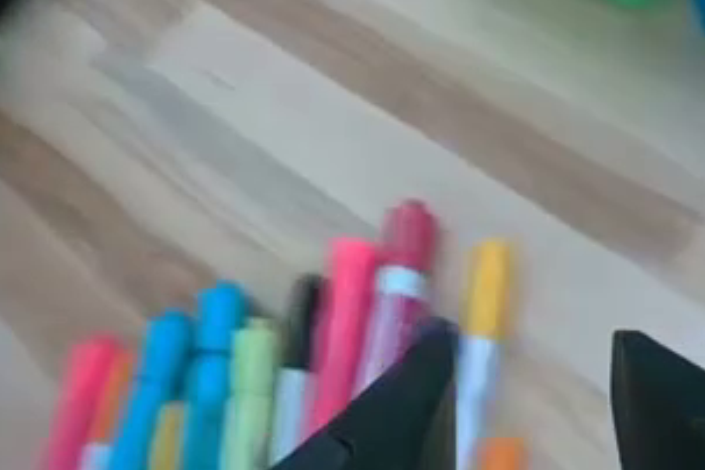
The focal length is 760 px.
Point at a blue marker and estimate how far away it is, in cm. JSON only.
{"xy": [166, 350], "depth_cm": 29.2}
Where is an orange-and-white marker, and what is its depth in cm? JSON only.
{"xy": [501, 457], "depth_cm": 25.2}
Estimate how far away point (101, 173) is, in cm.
35.5
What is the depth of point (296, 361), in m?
0.28
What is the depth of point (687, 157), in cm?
28.7
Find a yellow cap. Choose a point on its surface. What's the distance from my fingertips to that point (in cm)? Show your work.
Where the fingertips would meet: pixel (535, 354), depth ~ 10.9 cm
Yellow cap: pixel (492, 254), depth ~ 27.9 cm
Forward = object depth - fingertip depth = 27.9 - 10.9 = 17.0 cm
Right of the fingertips ~ 0.1 cm
Down from the fingertips ~ -0.8 cm
Total distance = sqrt(forward**2 + right**2 + down**2) = sqrt(17.0**2 + 0.1**2 + (-0.8)**2) = 17.0 cm
